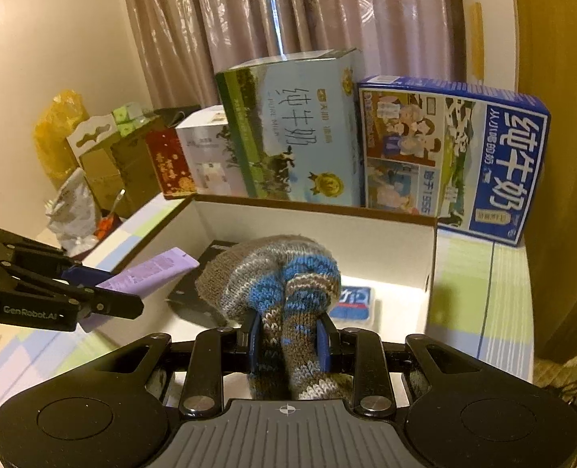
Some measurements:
- Find the depth of the surface at <481, 25>. Reply in plain English.
- Around 0.507 m.
- For this image, determine the depth of the surface at <202, 252>. Reply in plain English.
- 0.475 m from the camera.
- distance camera the surface at <119, 375>
Reply in plain English.
- About 0.059 m.
- ok so the surface at <110, 100> and the surface at <80, 313>, which one is further away from the camera in this shot
Reply in plain English.
- The surface at <110, 100>, by depth.
